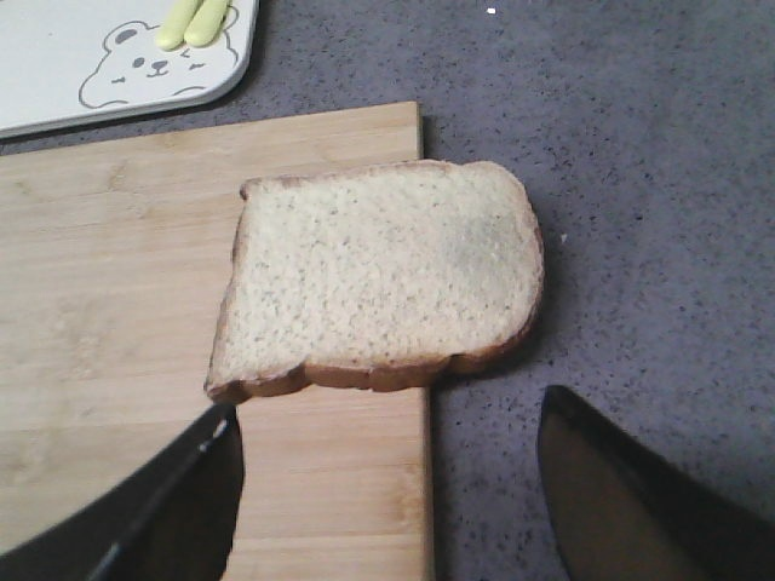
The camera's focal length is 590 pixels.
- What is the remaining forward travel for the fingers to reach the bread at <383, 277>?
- 13.9 centimeters
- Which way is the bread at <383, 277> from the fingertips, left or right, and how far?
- 0.4 centimeters left
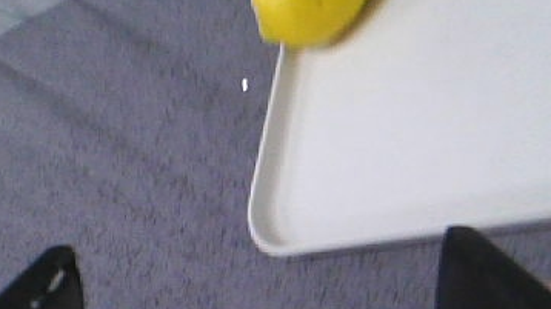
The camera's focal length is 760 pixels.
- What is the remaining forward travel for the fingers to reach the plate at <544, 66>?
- 20.4 centimeters
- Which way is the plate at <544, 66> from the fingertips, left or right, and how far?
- 11.8 centimeters right
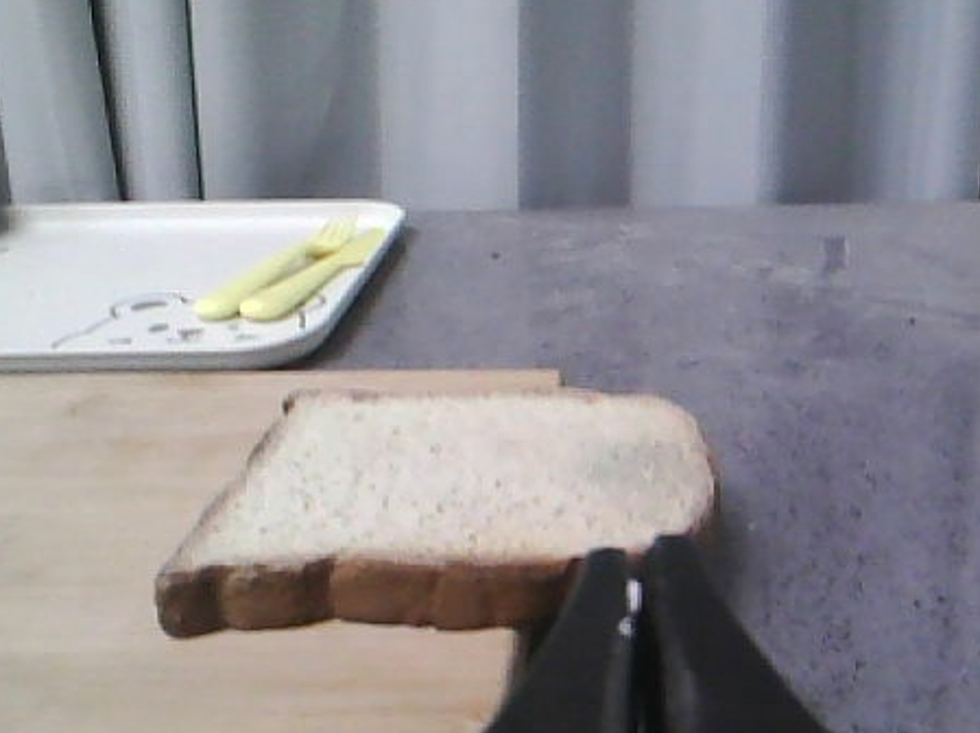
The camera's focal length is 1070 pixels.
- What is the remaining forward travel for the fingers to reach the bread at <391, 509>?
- 15.7 centimeters
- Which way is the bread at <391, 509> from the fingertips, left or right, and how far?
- 6.9 centimeters left
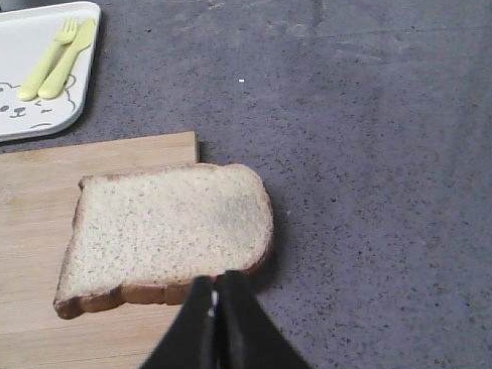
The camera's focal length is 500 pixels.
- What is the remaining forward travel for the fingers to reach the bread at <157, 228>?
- 20.1 centimeters
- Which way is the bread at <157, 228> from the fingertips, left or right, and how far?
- 4.2 centimeters left
